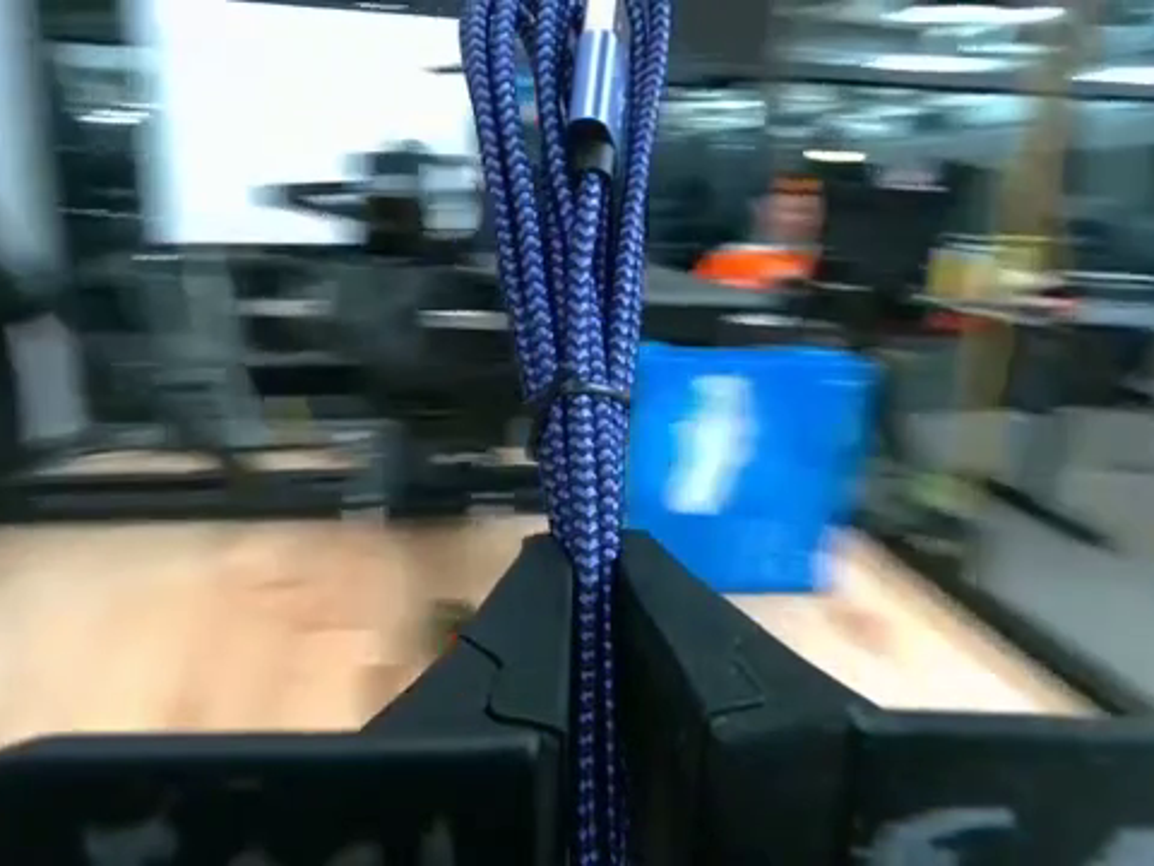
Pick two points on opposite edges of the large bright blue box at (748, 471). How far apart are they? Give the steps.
Actual size ≈ 17.1 cm
Endpoints: (740, 589), (757, 349)
Size in the image = √((757 − 740)² + (589 − 349)²) = 241 px
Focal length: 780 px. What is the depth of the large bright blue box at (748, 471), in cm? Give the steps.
Depth = focal length × actual size / size in the image = 780 × 17.1 / 241 = 55.3 cm
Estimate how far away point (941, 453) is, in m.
3.32
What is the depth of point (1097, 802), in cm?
3.5
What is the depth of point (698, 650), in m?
0.07
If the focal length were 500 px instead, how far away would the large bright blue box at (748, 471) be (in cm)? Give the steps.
Depth = focal length × actual size / size in the image = 500 × 17.1 / 241 = 35.5 cm
